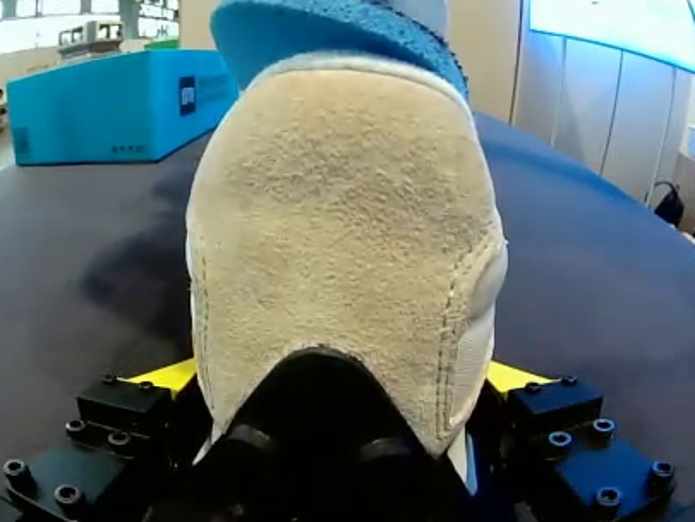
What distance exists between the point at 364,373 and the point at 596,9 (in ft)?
6.918

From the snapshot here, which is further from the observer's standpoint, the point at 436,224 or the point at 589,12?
the point at 589,12

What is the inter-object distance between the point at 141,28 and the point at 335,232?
6.169 m

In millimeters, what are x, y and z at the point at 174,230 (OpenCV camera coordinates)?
(-129, -20, 248)

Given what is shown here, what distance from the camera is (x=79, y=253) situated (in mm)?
209

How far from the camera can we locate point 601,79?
5.652 feet

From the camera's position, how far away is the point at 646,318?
17.6cm

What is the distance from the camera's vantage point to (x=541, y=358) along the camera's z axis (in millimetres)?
157

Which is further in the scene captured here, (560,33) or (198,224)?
(560,33)

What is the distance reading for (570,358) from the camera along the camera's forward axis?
15.5 cm

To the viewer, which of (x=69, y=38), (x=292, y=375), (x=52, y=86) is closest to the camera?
(x=292, y=375)

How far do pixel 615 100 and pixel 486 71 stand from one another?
98.4 cm

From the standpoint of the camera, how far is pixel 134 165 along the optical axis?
0.382m

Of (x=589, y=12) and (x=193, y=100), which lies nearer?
(x=193, y=100)

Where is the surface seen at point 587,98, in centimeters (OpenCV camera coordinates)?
(158.5, -100.9, 181.2)

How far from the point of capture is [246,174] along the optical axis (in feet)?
0.236

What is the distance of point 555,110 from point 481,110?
492mm

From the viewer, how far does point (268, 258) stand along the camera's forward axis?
0.240 feet

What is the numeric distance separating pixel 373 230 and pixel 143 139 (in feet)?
1.375

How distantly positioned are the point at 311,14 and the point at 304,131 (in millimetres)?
31

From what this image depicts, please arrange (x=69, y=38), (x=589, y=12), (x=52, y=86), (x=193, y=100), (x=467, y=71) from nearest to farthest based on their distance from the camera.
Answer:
(x=52, y=86) < (x=193, y=100) < (x=589, y=12) < (x=467, y=71) < (x=69, y=38)

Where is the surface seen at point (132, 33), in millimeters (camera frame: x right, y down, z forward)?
(-3288, -3360, 3988)

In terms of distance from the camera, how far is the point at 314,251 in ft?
0.236
